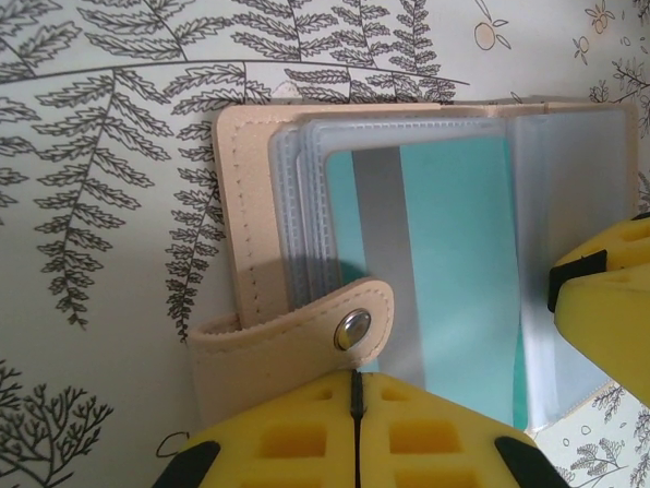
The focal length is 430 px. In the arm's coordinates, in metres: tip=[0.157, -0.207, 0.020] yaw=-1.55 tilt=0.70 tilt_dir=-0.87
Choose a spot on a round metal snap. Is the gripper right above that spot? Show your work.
Round metal snap: at (350, 328)
Going straight down, the gripper lands at: (333, 379)
Error right in the image ~ -0.004 m
Error up in the image ~ 0.015 m
Image right, in the arm's axes = (cos(yaw), sin(yaw)) = (cos(-1.55), sin(-1.55)) = (0.021, -1.000)
Image up, in the arm's axes = (-sin(yaw), cos(yaw)) = (1.000, 0.021)
Move = error right * image right + error up * image up = -0.004 * (0.021, -1.000) + 0.015 * (1.000, 0.021) = (0.015, 0.004) m
New position = tip + move = (0.157, -0.207) + (0.015, 0.004) = (0.172, -0.203) m
Distance to move = sqrt(0.015**2 + 0.004**2) = 0.016 m
Lined up (within 0.02 m)? 0.016 < 0.02, so yes
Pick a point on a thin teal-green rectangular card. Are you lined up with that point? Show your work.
Thin teal-green rectangular card: at (454, 270)
Going straight down, the gripper lands at: (333, 379)
Error right in the image ~ 0.030 m
Error up in the image ~ 0.024 m
Image right, in the arm's axes = (cos(yaw), sin(yaw)) = (cos(-1.55), sin(-1.55)) = (0.021, -1.000)
Image up, in the arm's axes = (-sin(yaw), cos(yaw)) = (1.000, 0.021)
Move = error right * image right + error up * image up = 0.030 * (0.021, -1.000) + 0.024 * (1.000, 0.021) = (0.025, -0.029) m
New position = tip + move = (0.157, -0.207) + (0.025, -0.029) = (0.182, -0.236) m
Distance to move = sqrt(0.025**2 + (-0.029)**2) = 0.038 m
Lined up (within 0.02 m)? 0.038 >= 0.02, so no
